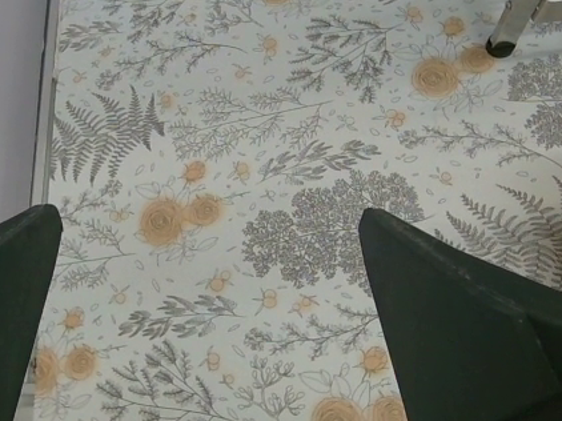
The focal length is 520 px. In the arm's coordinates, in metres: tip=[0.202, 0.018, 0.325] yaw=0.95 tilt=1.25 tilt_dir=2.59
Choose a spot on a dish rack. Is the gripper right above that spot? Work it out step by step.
Dish rack: at (541, 3)
Where the gripper would land: (289, 307)
Gap right in the picture ≈ 0.209 m
Gap up in the picture ≈ 0.212 m
Picture right, in the arm's axes = (cos(yaw), sin(yaw)) = (cos(0.95), sin(0.95)) = (0.582, 0.813)
Picture up, in the arm's axes = (-sin(yaw), cos(yaw)) = (-0.813, 0.582)
Move = gap right × picture right + gap up × picture up = 0.209 × (0.582, 0.813) + 0.212 × (-0.813, 0.582) = (-0.051, 0.293) m
Goal = tip + move = (0.202, 0.018) + (-0.051, 0.293) = (0.151, 0.311) m
Length of the move = √((-0.051)² + 0.293²) = 0.297 m
Lined up (within 0.02 m)? 0.297 ≥ 0.02, so no
